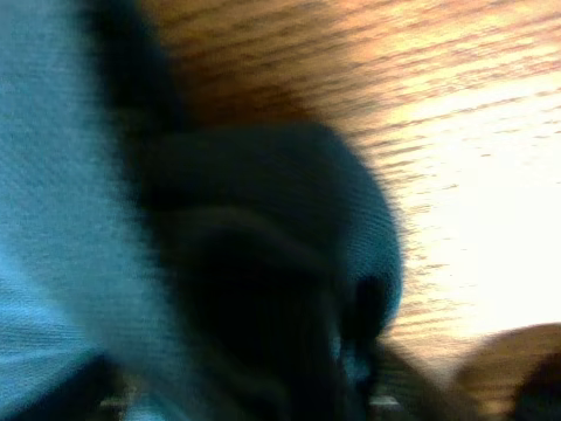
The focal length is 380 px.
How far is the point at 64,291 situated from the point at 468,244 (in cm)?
8.6

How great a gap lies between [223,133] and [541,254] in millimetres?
71

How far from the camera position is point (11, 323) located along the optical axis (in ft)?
0.292

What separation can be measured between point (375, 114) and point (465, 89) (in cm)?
1.6

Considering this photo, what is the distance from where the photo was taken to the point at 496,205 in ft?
0.259

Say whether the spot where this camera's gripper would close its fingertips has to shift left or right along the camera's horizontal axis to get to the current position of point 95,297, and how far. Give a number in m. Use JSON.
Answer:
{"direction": "left", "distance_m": 0.031}

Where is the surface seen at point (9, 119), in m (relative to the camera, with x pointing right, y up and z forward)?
(-0.049, 0.016, 0.064)

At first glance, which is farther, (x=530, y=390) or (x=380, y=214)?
(x=530, y=390)

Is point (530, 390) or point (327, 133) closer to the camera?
point (327, 133)

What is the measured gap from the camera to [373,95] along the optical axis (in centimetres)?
6.9

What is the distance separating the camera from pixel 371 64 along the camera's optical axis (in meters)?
0.067

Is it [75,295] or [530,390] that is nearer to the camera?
[75,295]

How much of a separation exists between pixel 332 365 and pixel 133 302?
1.75 inches

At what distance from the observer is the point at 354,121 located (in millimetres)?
71

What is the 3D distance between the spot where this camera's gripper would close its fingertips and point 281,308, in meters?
0.019

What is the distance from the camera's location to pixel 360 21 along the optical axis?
2.49 inches

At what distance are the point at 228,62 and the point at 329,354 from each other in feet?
0.207

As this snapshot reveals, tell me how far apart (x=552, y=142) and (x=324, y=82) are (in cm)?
4.3

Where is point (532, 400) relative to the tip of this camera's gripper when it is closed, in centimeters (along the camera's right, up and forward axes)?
(7.3, -1.5, 0.9)

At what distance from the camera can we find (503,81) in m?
0.068

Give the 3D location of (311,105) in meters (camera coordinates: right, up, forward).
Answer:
(0.005, 0.019, 0.070)

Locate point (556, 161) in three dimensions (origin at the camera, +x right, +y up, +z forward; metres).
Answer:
(0.052, 0.009, 0.075)

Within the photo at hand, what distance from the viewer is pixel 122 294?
0.075 metres

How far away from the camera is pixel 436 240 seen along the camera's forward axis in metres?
0.083
